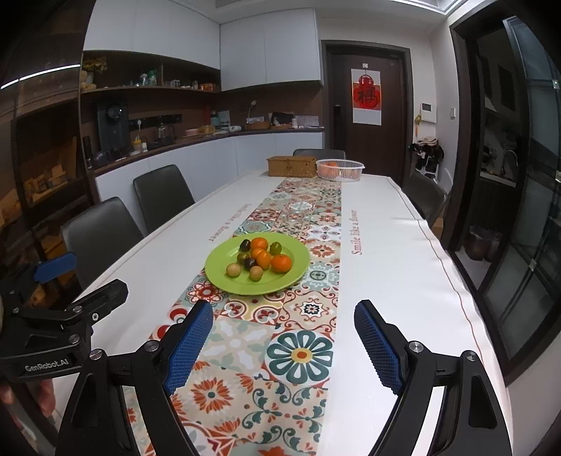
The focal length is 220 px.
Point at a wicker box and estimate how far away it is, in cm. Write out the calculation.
Location: (281, 167)
Endpoints: (268, 166), (315, 166)
Span in pixels = 315 − 268 = 47 px
Real span ≈ 25.7 cm
Depth = focal length × real span ÷ span in pixels = 220 × 25.7 ÷ 47 = 120.3 cm
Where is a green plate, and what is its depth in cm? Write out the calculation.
Location: (224, 254)
Endpoints: (205, 272), (309, 255)
Span in pixels = √((309 − 205)² + (272 − 255)²) = 105 px
Real span ≈ 21.8 cm
Depth = focal length × real span ÷ span in pixels = 220 × 21.8 ÷ 105 = 45.7 cm
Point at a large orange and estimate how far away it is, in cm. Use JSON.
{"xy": [258, 242], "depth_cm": 47.5}
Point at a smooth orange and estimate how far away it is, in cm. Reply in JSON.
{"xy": [263, 259], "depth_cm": 42.4}
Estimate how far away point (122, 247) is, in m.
0.780
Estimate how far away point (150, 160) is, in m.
1.067
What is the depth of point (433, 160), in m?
1.636
